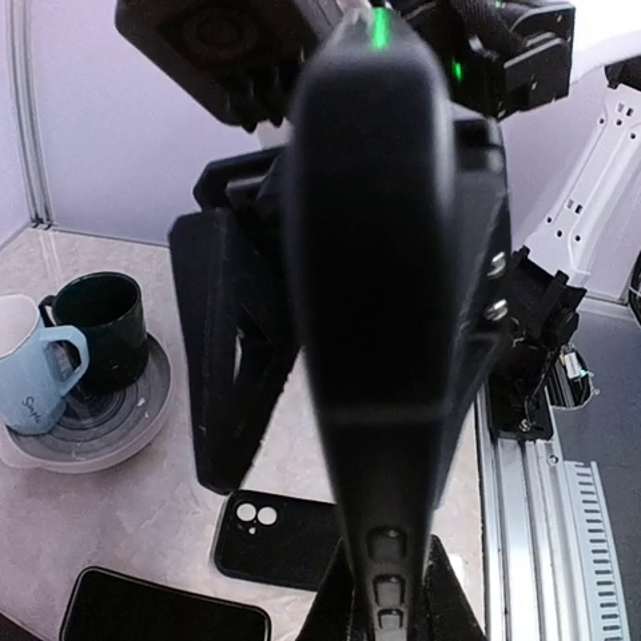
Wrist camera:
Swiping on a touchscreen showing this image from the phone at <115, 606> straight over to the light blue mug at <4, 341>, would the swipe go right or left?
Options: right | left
left
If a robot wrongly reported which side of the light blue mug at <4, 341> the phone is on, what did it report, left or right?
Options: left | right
left
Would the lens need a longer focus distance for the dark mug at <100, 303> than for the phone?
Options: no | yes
yes
